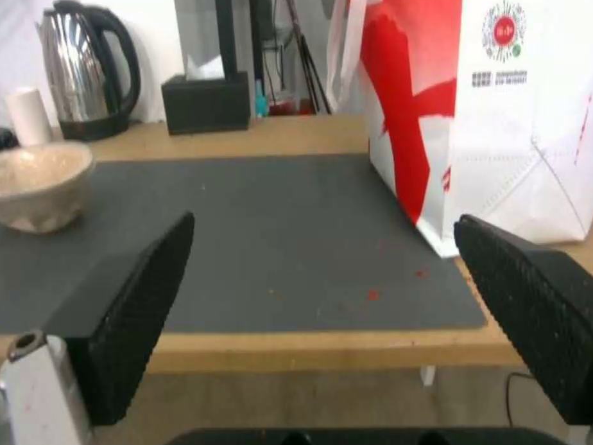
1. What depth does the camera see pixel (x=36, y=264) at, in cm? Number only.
38.6
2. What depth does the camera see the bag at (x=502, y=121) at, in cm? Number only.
33.4
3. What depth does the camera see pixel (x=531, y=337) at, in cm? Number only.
8.6
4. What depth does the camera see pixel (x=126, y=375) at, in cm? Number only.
7.8
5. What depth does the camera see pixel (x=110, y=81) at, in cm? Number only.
78.6
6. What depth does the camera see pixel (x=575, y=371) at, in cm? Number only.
7.1
